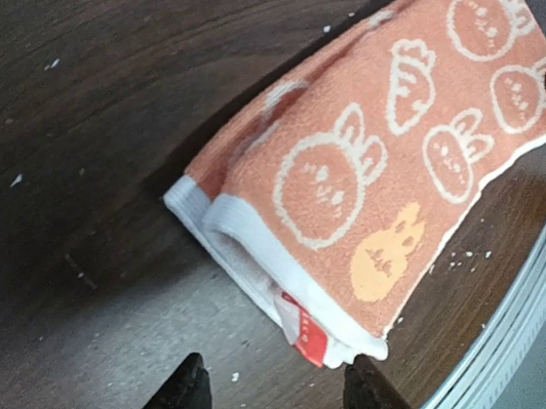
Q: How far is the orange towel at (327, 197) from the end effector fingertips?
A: 7.8 cm.
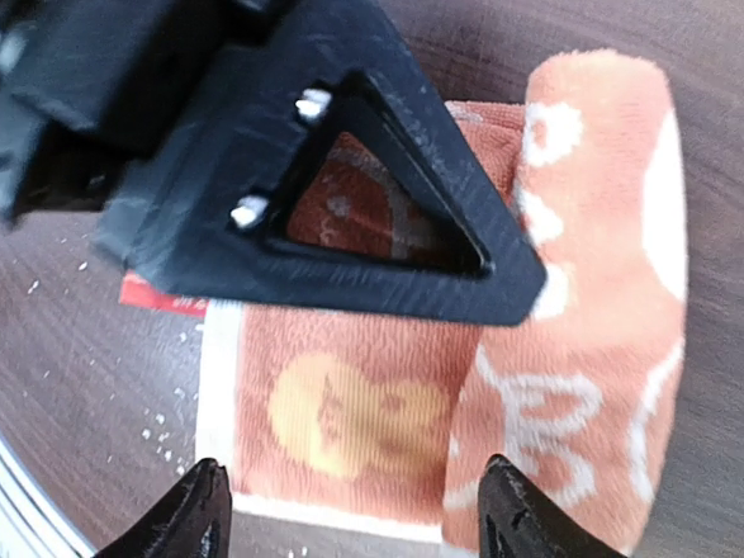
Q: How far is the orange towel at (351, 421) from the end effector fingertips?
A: 3.2 cm.
